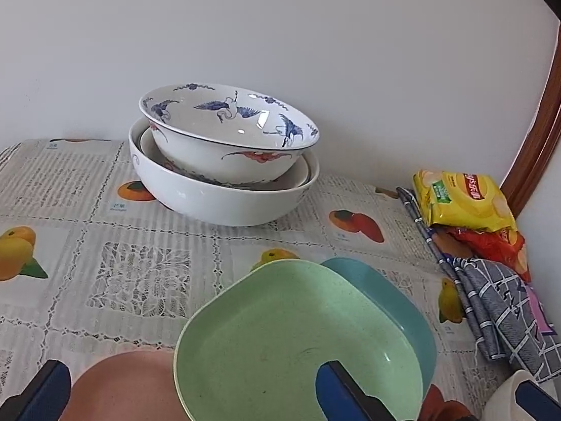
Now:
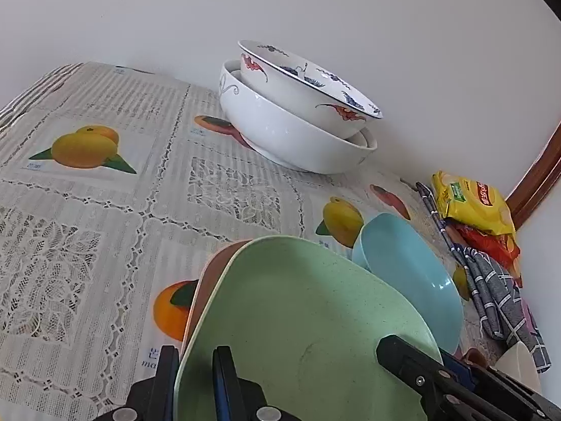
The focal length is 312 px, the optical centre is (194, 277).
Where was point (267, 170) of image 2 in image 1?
[191, 235]
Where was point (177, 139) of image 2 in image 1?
[93, 224]
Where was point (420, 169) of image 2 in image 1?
[397, 172]
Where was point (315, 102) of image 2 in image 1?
[220, 154]
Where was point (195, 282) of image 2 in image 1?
hidden
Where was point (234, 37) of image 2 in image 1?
[156, 82]
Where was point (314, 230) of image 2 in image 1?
hidden
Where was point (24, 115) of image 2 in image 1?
out of view
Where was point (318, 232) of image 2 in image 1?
hidden
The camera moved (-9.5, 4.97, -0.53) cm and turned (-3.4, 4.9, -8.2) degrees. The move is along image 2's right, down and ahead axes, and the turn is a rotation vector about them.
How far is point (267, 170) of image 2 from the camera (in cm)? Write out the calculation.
In image 1: (191, 235)
Lens distortion: too large to triangulate
Depth by eye: about 29.3 cm
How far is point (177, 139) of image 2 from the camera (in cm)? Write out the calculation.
In image 1: (93, 224)
Lens distortion: too large to triangulate
Depth by eye: about 27.8 cm
